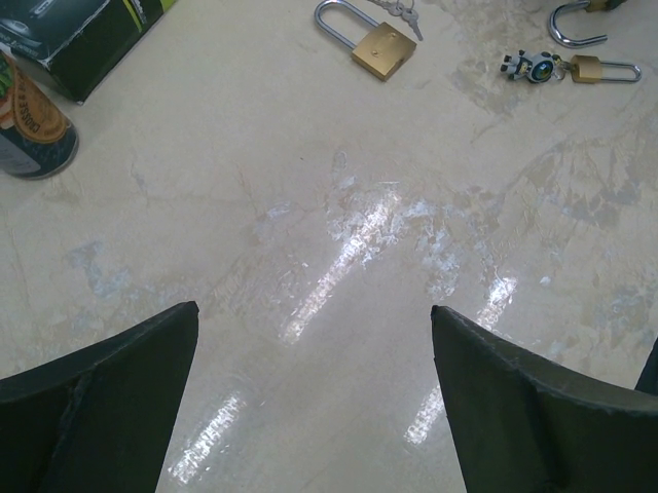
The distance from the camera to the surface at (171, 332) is 12.3 cm.
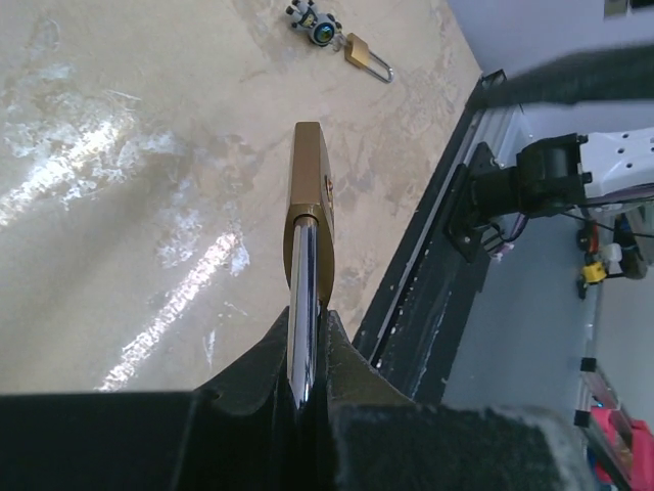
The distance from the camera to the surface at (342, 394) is 7.3 cm.
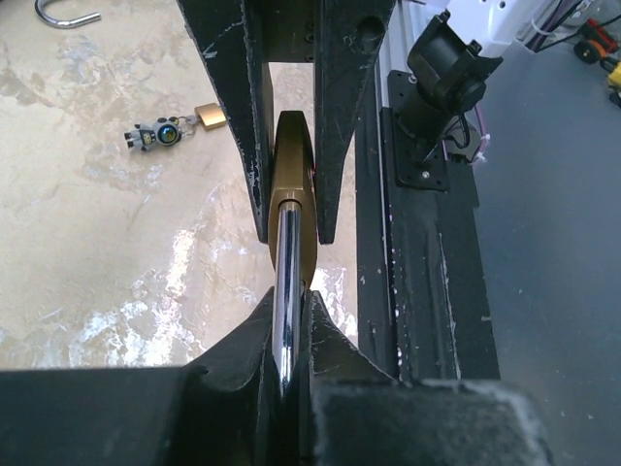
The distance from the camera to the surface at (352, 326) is 38.0 cm.
